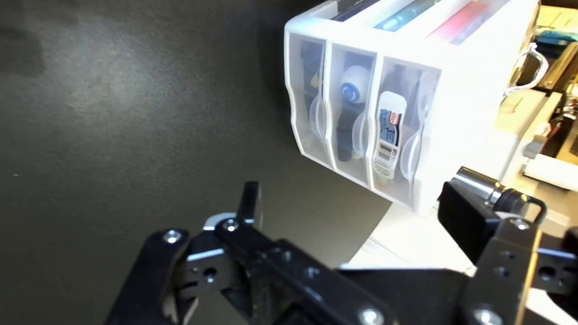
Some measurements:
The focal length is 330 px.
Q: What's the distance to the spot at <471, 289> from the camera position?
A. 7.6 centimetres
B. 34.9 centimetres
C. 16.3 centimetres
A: A. 7.6 centimetres
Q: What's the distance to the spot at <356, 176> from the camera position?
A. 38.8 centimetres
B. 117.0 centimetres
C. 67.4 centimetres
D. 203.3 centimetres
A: A. 38.8 centimetres
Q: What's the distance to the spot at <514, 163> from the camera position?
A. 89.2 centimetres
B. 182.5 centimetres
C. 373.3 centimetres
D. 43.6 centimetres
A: B. 182.5 centimetres
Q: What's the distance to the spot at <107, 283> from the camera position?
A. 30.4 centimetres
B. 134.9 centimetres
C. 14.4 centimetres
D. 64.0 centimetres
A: A. 30.4 centimetres
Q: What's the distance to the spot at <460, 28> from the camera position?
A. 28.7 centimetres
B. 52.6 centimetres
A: A. 28.7 centimetres
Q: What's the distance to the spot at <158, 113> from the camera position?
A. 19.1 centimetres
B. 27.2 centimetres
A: B. 27.2 centimetres
